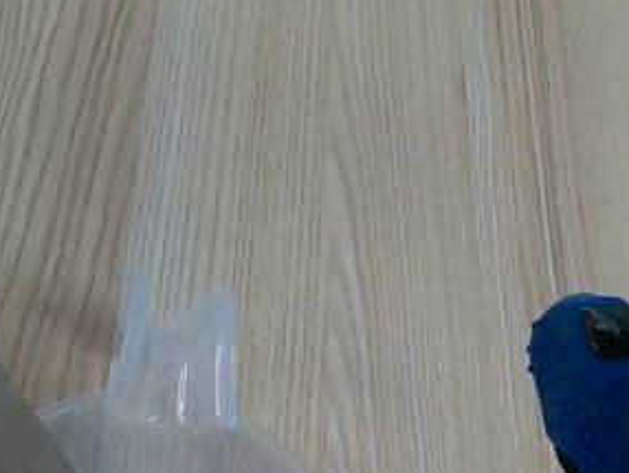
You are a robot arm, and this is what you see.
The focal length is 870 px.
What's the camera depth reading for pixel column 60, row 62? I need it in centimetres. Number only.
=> 33
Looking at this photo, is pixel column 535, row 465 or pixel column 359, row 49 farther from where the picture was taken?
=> pixel column 359, row 49
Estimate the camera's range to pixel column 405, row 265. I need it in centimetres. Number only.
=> 34
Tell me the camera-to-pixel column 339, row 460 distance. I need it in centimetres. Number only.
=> 29
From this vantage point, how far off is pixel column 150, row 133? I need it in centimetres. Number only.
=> 33
